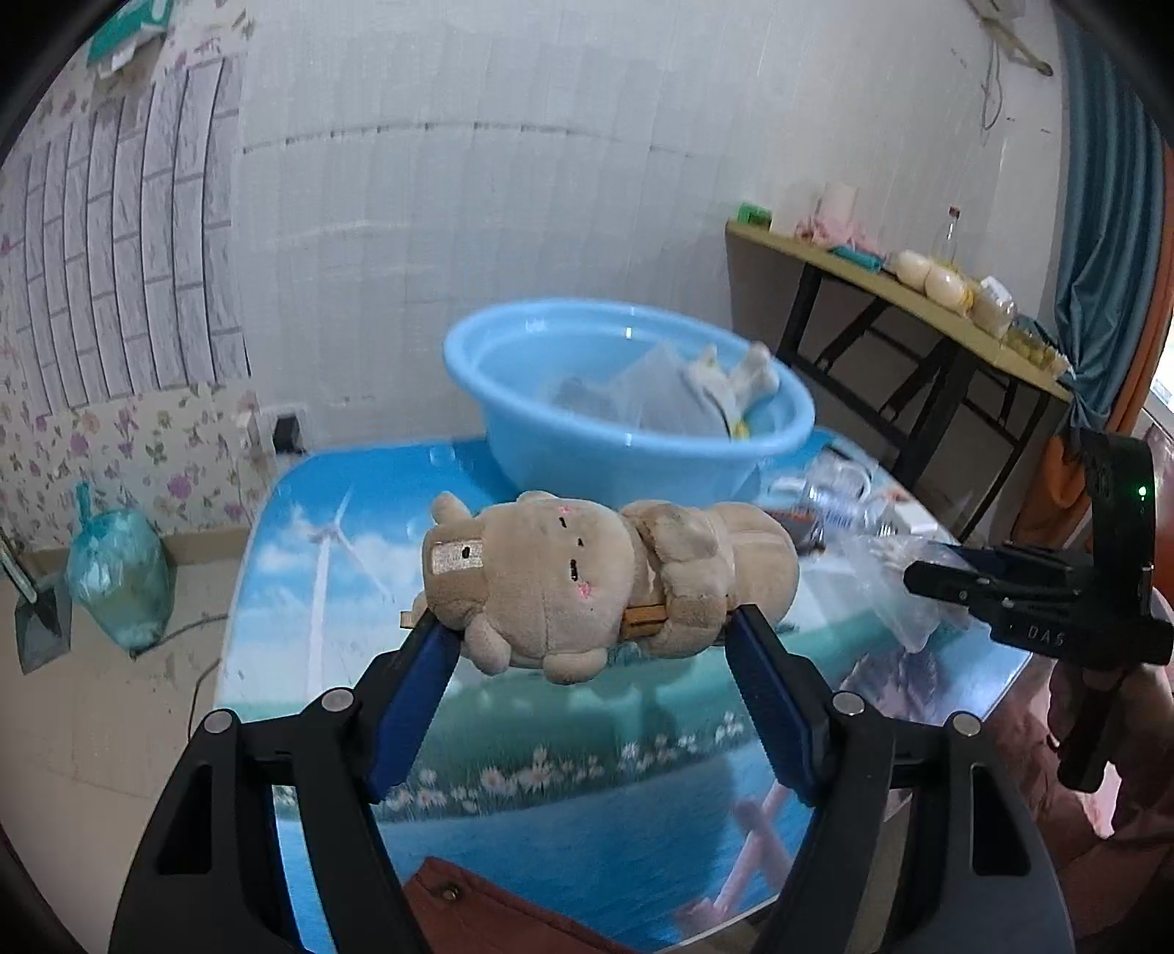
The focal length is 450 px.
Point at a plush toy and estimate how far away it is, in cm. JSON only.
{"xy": [540, 577], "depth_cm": 9.8}
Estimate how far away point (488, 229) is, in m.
0.631
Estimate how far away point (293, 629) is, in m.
0.194
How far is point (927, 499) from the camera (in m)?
1.399
